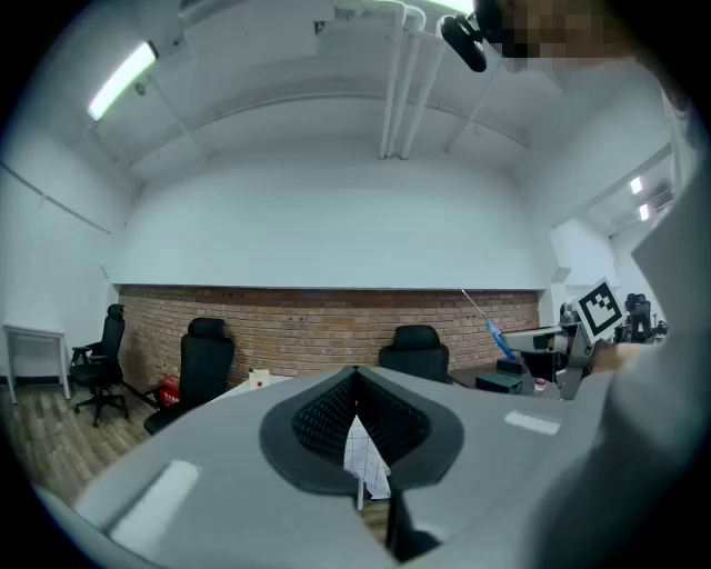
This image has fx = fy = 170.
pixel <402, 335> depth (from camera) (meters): 1.11
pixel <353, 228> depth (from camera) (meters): 1.26
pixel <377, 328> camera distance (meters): 1.23
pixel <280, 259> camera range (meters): 1.18
